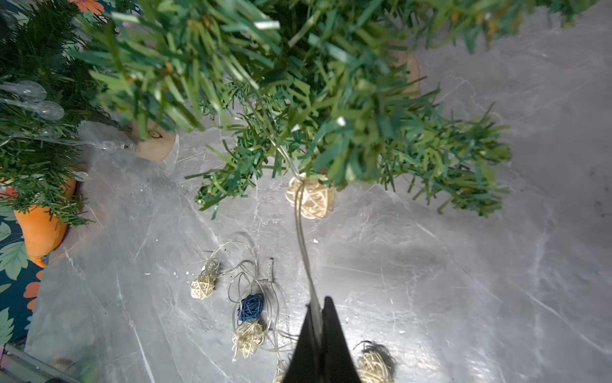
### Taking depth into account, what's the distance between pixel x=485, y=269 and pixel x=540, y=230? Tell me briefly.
My estimate is 2.1 inches.

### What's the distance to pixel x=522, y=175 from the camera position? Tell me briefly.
Close to 7.8 inches.

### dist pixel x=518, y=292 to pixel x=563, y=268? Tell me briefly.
Just about 1.5 inches.

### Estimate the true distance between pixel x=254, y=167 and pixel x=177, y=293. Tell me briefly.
About 11.9 inches apart.

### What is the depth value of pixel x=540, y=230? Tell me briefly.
Estimated at 7.3 inches.

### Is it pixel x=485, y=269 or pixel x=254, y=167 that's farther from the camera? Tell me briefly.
Pixel x=485, y=269 is the more distant one.

